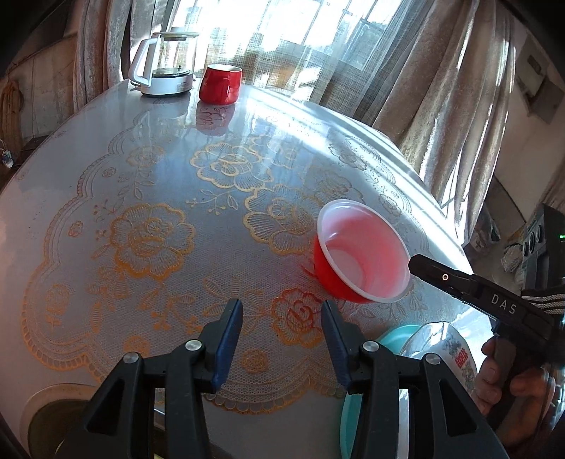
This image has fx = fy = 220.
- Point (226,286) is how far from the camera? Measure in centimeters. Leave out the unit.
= 18.2
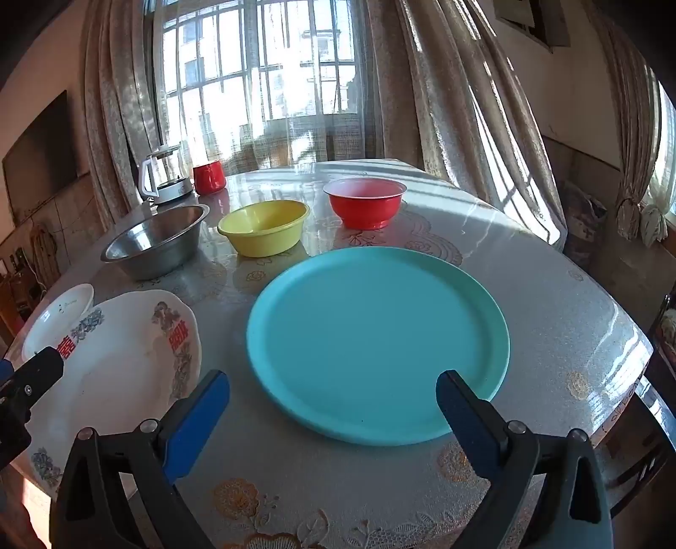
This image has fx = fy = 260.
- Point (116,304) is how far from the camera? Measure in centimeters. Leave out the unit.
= 18.6
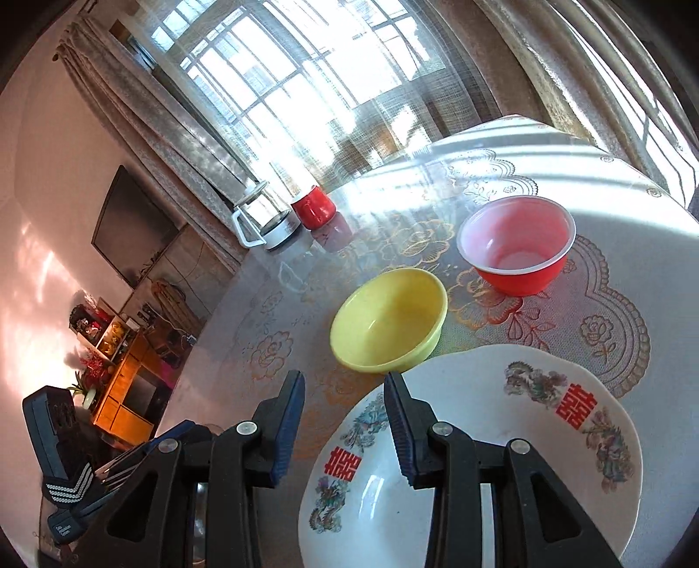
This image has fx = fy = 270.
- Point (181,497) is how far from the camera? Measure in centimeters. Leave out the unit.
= 5.1
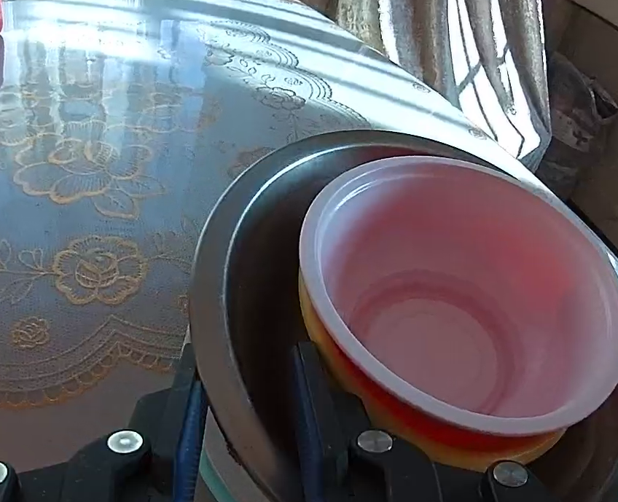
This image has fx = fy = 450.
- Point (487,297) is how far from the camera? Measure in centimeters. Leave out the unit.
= 17.5
